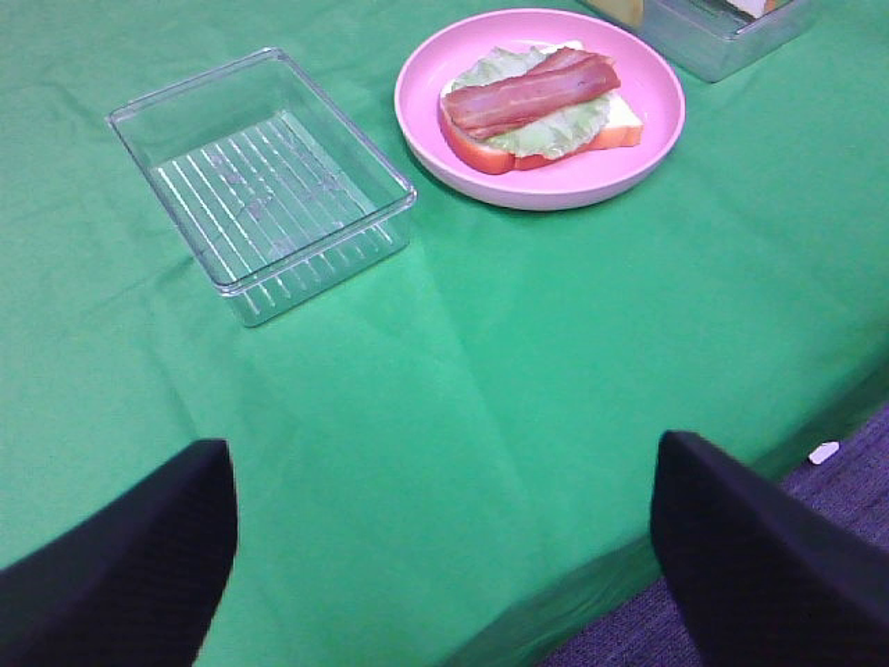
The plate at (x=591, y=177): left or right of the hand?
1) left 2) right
2
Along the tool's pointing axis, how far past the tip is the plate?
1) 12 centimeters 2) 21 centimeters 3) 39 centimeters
3
